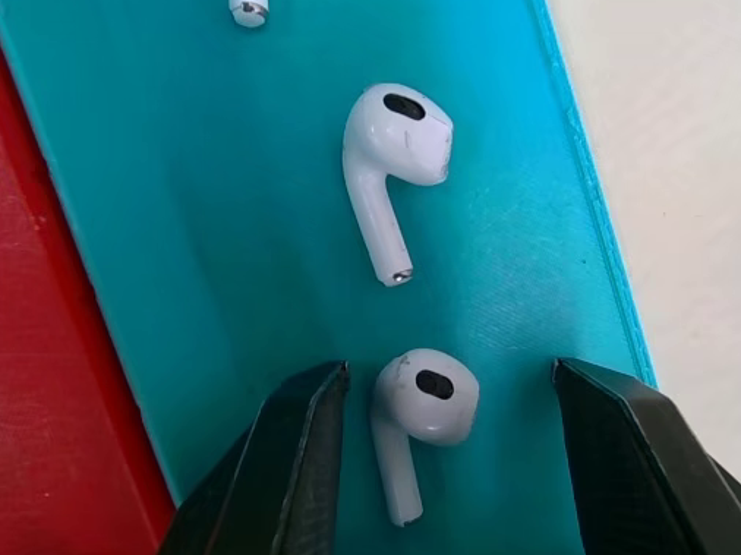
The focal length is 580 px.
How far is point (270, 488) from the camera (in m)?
0.064
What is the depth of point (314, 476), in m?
0.072
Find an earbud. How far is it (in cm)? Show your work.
Pixel: (397, 133)
Edge pixels: (376, 273), (407, 87)
Apparent size = sqrt((407 - 376)^2 + (273 - 87)^2) = 189 px
Physical size ≈ 3.0 cm
Distance = focal length * physical size / apparent size = 580 * 3.0 / 189 = 9.2 cm
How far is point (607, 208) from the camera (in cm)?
10.6
